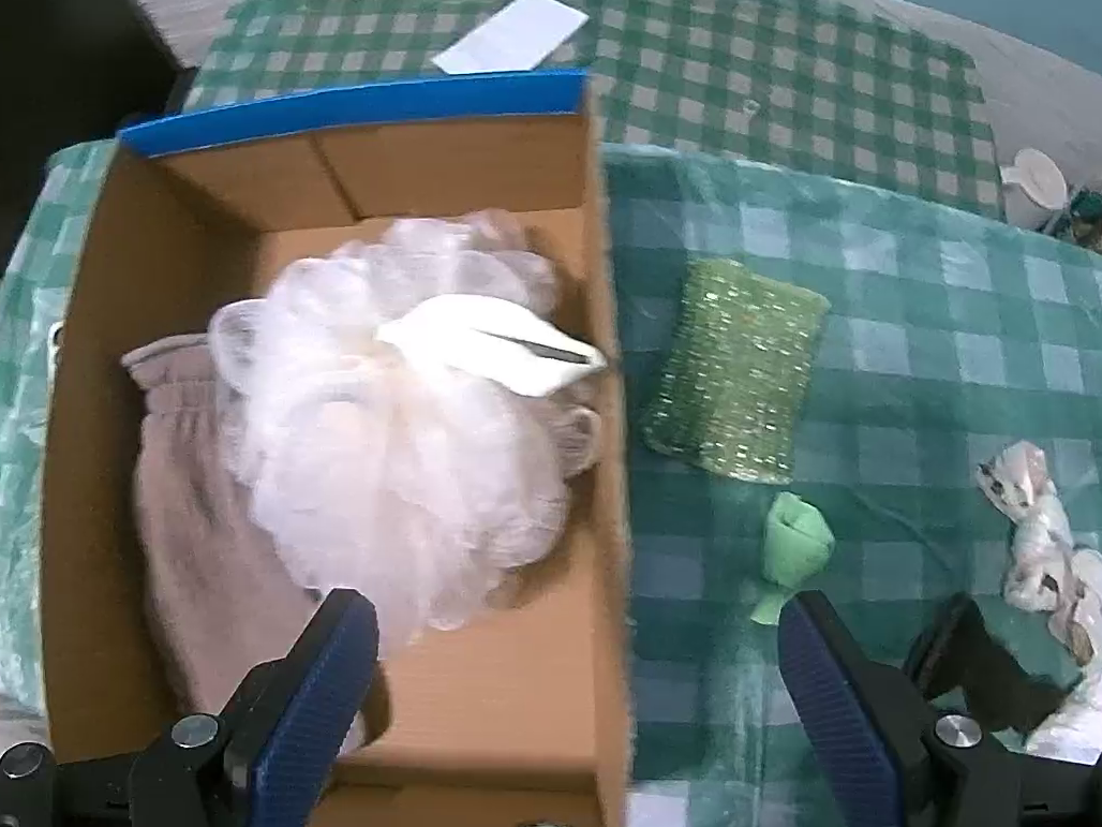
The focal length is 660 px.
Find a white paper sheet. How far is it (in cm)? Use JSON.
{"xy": [515, 33], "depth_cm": 76.3}
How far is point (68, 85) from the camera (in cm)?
69.8
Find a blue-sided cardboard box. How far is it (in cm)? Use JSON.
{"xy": [472, 730], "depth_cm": 28.3}
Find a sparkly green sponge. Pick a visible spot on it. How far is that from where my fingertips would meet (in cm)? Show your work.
Where the fingertips would meet: at (573, 593), depth: about 13.1 cm
Sparkly green sponge: at (729, 377), depth: about 31.0 cm
Ahead = object depth - fingertip depth = 31.0 - 13.1 = 17.9 cm
Right of the fingertips: about 7.5 cm
Down from the fingertips: about -5.6 cm
Straight-line distance = sqrt(ahead^2 + right^2 + down^2) = sqrt(17.9^2 + 7.5^2 + (-5.6)^2) = 20.2 cm
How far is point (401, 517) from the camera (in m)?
0.204
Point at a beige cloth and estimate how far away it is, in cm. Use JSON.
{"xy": [193, 537], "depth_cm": 25.5}
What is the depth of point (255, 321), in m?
0.195
